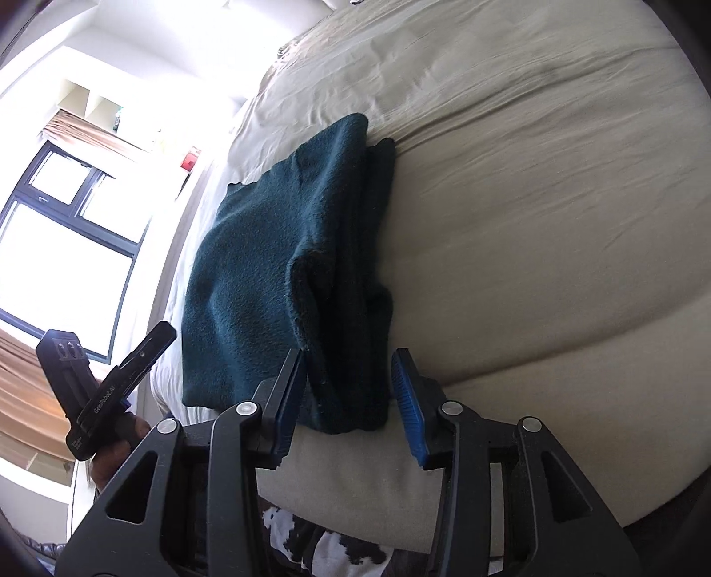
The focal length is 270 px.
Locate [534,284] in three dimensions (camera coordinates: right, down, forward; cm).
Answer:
(8.5, 0.1, 10.4)

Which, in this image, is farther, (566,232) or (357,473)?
(357,473)

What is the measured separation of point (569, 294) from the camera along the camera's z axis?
0.091m

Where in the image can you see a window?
(67, 231)

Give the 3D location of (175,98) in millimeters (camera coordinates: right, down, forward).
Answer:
(-1271, -1366, 1378)

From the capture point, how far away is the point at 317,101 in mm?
379

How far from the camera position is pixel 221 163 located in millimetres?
661

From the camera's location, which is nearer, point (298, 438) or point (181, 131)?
point (298, 438)

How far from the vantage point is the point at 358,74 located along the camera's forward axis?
0.326m

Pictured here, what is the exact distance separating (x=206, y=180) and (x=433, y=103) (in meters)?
1.651

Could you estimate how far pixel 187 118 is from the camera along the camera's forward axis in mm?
1559

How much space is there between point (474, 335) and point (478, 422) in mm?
55

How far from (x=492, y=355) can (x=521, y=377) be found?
0.018 metres

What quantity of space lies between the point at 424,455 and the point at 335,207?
0.436ft

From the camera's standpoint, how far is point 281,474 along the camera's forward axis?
0.156 meters

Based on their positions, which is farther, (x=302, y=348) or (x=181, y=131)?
(x=181, y=131)

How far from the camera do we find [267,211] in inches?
9.45

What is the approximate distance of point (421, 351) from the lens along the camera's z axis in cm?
13.1
